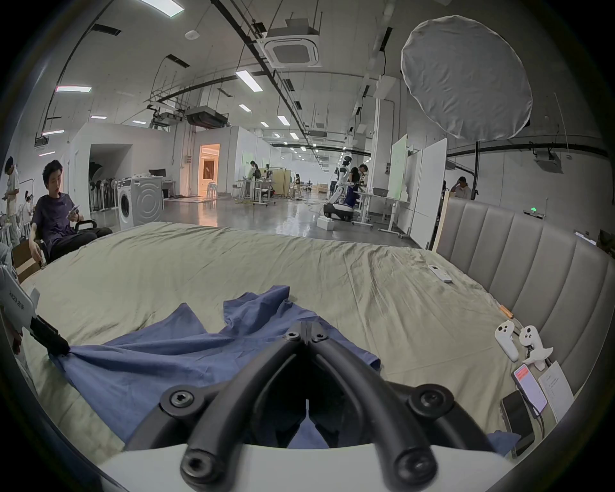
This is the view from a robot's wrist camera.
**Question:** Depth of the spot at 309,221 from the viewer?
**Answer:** 386 centimetres

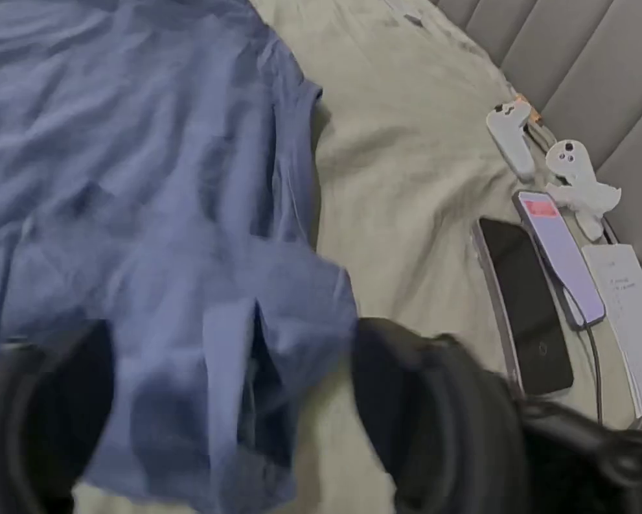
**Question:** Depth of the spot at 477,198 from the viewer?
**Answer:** 35 centimetres

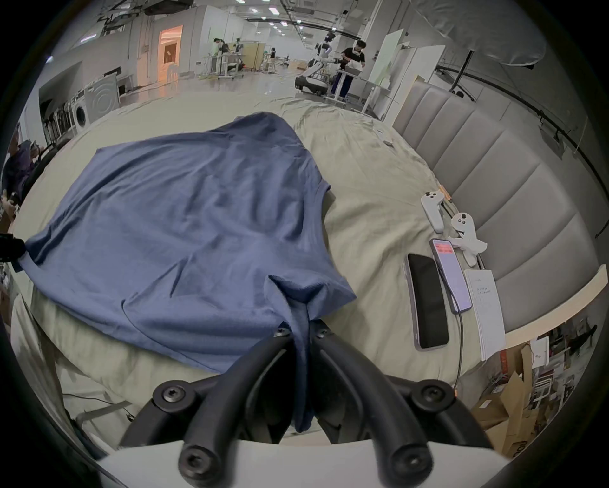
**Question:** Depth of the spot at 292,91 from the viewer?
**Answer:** 226 centimetres

